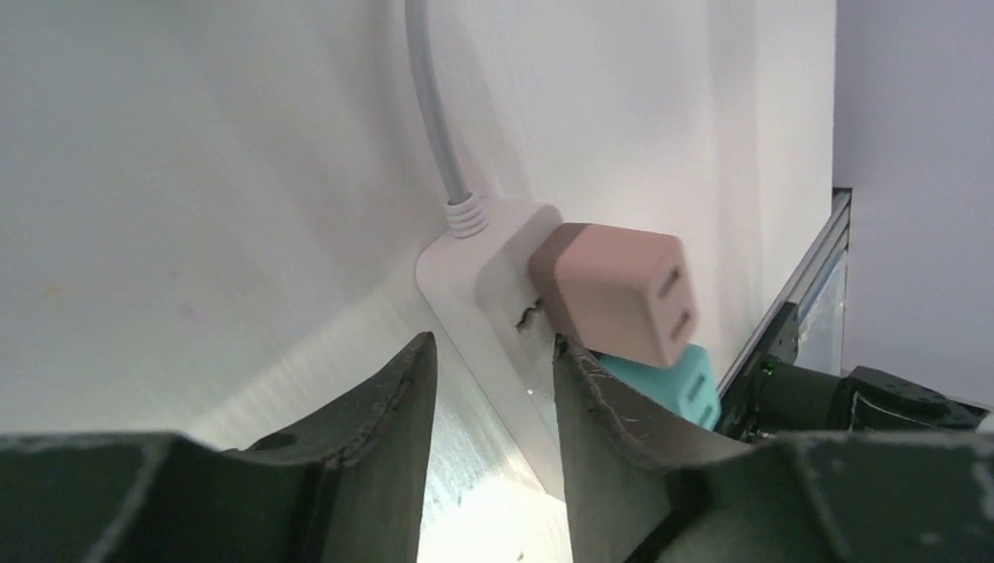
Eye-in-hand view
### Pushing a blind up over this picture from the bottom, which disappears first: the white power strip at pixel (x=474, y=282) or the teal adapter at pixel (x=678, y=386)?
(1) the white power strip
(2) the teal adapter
(2) the teal adapter

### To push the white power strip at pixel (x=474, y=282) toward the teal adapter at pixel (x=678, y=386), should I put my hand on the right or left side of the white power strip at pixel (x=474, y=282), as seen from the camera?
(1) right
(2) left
(2) left

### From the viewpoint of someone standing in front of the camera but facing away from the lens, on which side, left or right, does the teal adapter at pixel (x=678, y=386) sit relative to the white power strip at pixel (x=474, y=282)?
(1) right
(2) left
(1) right

